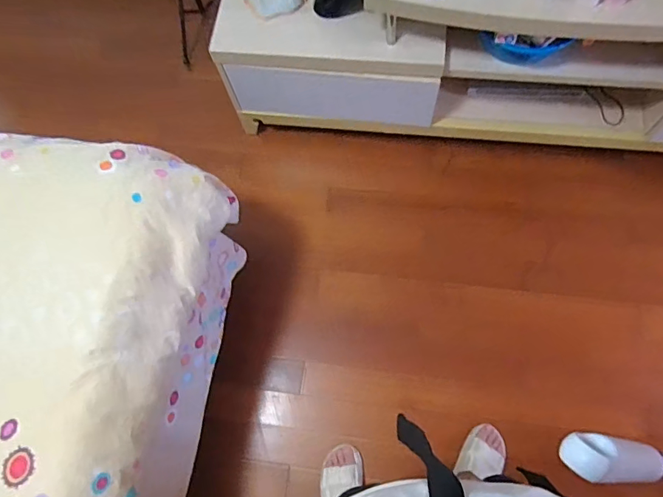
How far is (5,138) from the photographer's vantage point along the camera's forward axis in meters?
0.933

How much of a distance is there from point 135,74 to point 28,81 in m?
0.504

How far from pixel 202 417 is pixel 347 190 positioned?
796mm

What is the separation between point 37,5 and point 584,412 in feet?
9.215

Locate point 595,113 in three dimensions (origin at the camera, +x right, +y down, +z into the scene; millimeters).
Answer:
(781, -397, 1337)

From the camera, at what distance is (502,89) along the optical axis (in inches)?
52.11

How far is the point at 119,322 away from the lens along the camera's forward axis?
31.50 inches

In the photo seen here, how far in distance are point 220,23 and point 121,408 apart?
95.1 cm

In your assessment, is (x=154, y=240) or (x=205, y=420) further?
(x=205, y=420)

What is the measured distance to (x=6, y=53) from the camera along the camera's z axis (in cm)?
229.8

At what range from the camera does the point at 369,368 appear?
1299 mm

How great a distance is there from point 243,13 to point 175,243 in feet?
2.264

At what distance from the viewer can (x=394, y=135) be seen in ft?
4.726

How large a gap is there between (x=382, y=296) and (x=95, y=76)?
208.2 centimetres

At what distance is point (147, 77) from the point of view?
8.260 ft

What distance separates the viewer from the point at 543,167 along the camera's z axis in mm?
1356

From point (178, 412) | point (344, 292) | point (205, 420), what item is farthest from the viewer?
point (344, 292)

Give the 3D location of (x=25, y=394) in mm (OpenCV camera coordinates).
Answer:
(-505, 243, 759)

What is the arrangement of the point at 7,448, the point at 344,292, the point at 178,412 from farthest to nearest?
1. the point at 344,292
2. the point at 178,412
3. the point at 7,448

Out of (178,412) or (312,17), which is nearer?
(178,412)

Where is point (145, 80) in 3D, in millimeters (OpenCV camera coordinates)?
(-997, -898, 2524)

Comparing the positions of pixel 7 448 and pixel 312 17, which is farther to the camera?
pixel 312 17

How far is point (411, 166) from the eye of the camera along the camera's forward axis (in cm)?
146.0
